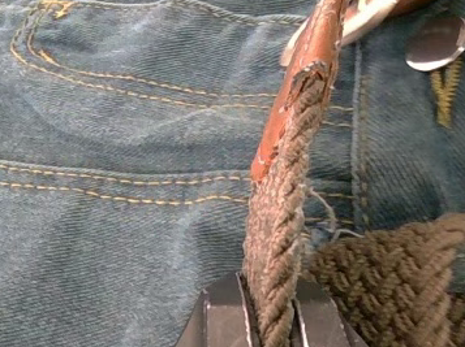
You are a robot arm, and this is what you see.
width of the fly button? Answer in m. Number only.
0.018
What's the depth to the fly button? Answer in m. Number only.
0.129
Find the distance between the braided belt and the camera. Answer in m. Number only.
0.079
